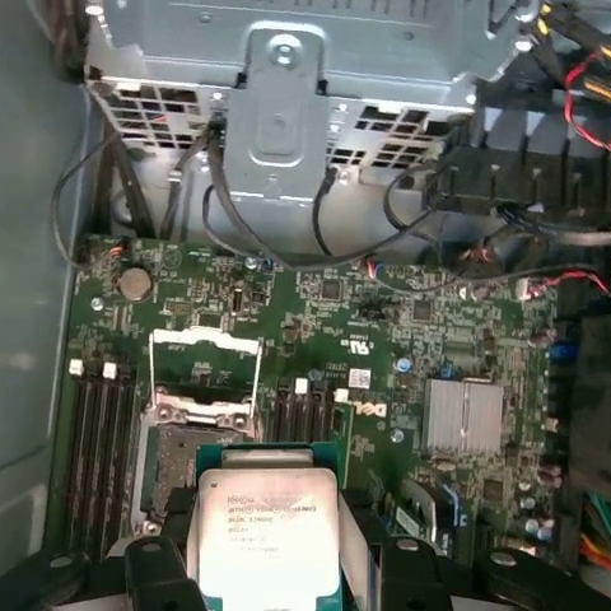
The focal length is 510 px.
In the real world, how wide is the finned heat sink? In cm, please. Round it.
5
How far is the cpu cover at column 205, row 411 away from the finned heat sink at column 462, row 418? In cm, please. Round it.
15
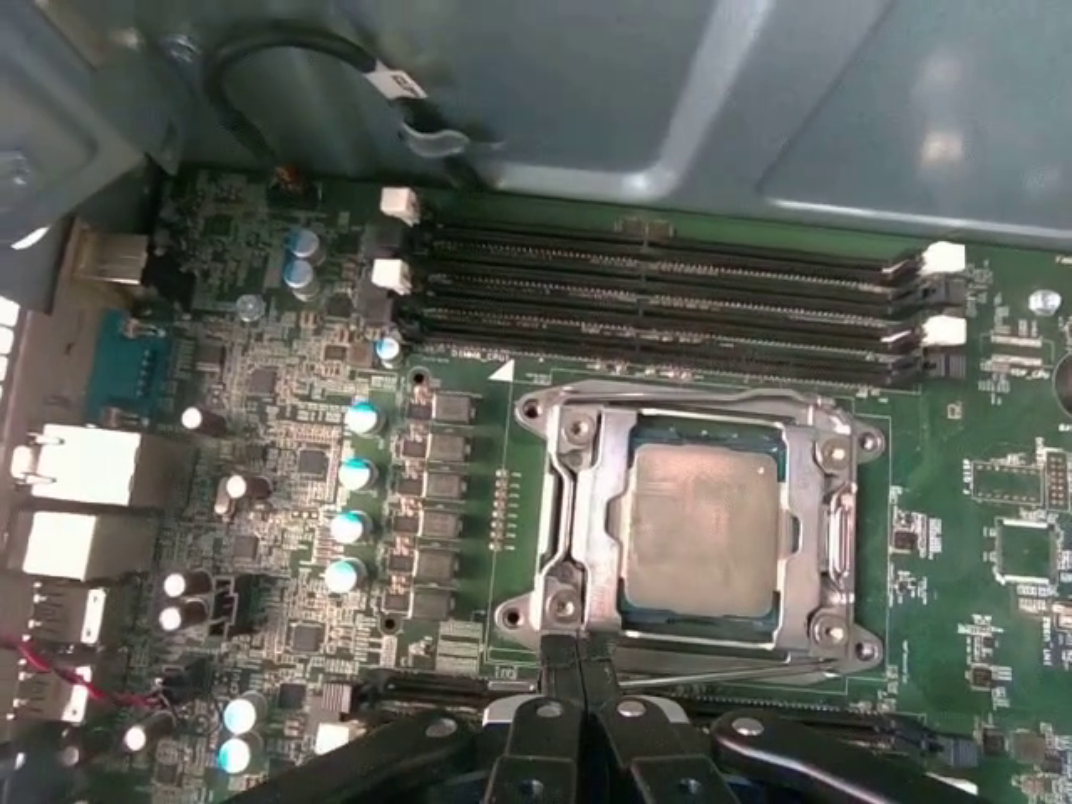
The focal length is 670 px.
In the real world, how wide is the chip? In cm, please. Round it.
4
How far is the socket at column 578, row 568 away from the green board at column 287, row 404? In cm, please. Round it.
9
